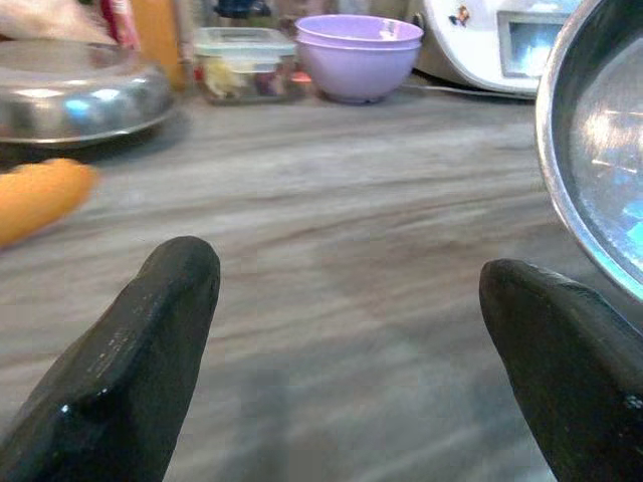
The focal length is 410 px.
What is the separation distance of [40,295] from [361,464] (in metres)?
0.15

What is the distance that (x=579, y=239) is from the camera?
0.13 metres

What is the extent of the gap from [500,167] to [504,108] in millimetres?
175

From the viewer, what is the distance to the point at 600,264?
0.12 meters

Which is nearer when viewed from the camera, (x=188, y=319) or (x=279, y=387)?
(x=188, y=319)

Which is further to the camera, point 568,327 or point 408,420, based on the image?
point 408,420

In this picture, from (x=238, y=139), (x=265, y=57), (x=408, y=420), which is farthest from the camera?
(x=265, y=57)

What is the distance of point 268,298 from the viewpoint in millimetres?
178

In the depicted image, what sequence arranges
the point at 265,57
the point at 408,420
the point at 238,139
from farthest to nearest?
the point at 265,57 → the point at 238,139 → the point at 408,420

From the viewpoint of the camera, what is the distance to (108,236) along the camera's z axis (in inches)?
8.32

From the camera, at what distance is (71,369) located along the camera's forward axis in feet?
0.19

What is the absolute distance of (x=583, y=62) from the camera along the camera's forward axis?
153 mm

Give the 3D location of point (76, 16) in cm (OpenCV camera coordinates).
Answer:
(-22.8, -20.2, 37.3)

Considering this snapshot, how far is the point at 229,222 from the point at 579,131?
170 mm

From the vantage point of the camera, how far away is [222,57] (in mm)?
395

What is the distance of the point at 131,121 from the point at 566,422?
308 millimetres

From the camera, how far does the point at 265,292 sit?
181 mm

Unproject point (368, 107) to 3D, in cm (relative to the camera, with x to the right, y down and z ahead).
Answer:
(4.4, -13.6, 42.9)

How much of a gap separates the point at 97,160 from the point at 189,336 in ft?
0.85

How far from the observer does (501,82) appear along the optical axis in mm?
465

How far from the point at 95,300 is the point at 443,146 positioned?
0.921 ft

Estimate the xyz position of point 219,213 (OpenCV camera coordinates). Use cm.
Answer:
(-6.1, -1.4, 23.6)

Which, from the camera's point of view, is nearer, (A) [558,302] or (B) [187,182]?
(A) [558,302]
